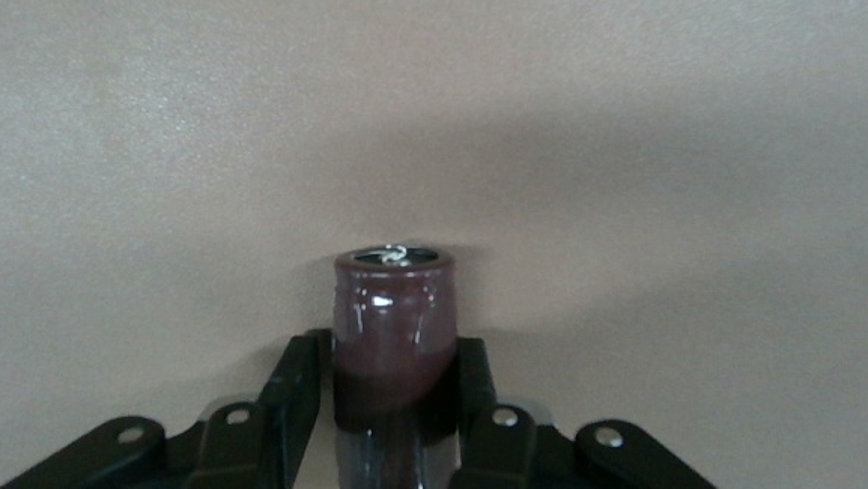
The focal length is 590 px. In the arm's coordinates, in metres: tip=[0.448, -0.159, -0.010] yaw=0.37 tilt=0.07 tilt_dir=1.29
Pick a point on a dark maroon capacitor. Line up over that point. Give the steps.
Dark maroon capacitor: at (394, 322)
Spot straight below the gripper: (384, 391)
Gap right in the image ≈ 0.004 m
Gap up in the image ≈ 0.027 m
Image right, in the arm's axes = (cos(yaw), sin(yaw)) = (cos(0.37), sin(0.37)) = (0.932, 0.362)
Image up, in the arm's axes = (-sin(yaw), cos(yaw)) = (-0.362, 0.932)
Move = gap right × image right + gap up × image up = 0.004 × (0.932, 0.362) + 0.027 × (-0.362, 0.932) = (-0.006, 0.027) m
Target = tip + move = (0.448, -0.159) + (-0.006, 0.027) = (0.442, -0.132) m
Distance to move = √((-0.006)² + 0.027²) = 0.028 m
Lined up already (within 0.02 m)? 0.028 ≥ 0.02, so no
